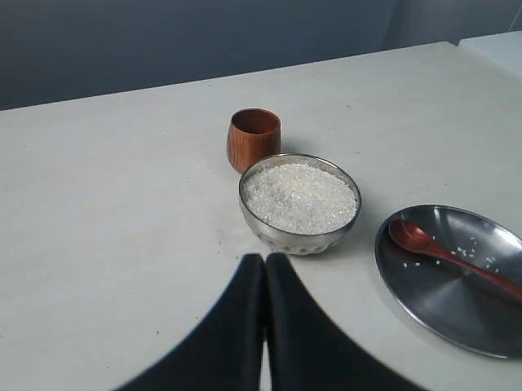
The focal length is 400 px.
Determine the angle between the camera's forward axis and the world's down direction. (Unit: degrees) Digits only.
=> 47
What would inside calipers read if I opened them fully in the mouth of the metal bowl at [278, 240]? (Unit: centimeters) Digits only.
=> 13.6
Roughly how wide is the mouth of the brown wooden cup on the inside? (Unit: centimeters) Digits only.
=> 6.4
